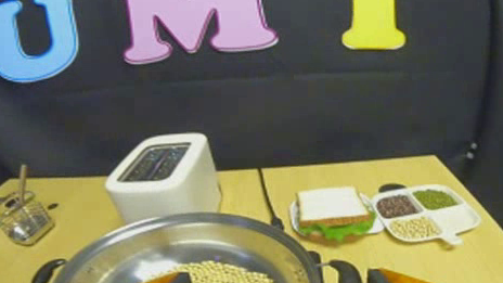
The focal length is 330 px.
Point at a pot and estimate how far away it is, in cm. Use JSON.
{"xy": [165, 242], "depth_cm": 38.7}
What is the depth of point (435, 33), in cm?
63.2
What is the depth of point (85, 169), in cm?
76.1
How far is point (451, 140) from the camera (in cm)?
79.8
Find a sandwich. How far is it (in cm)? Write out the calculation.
Location: (333, 213)
Edges: (298, 214), (372, 214)
Size in pixels = 372 − 298 = 74 px
Actual size ≈ 10.2 cm
Depth = focal length × actual size / size in pixels = 330 × 10.2 / 74 = 45.5 cm
